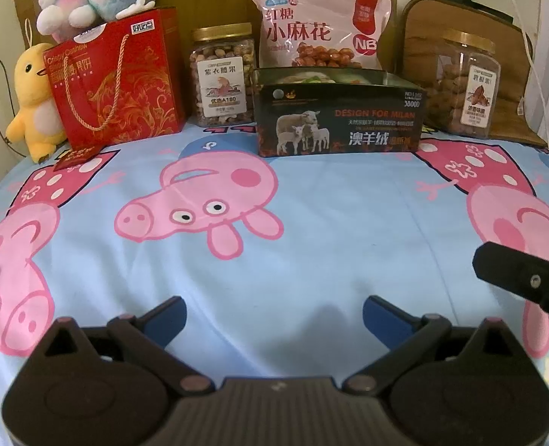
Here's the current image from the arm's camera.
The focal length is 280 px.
| the pig-print blue sheet at pixel <309, 219>-the pecan jar at pixel <468, 84> closer to camera | the pig-print blue sheet |
| the pecan jar at pixel <468, 84> → the pink snack bag at pixel <319, 30> length | 24.0 centimeters |
| the spot at pixel <48, 217> observed depth | 25.6 centimeters |
| depth of the cashew jar at pixel <223, 75> | 34.9 centimeters |
| Euclidean the red gift bag at pixel <114, 83>–the pig-print blue sheet at pixel <309, 219> | 34.3 centimeters |
| the red gift bag at pixel <114, 83> depth | 32.5 centimeters |
| measured distance the spot at pixel <206, 24> to the cashew jar at pixel <223, 75> | 15.0 centimeters |
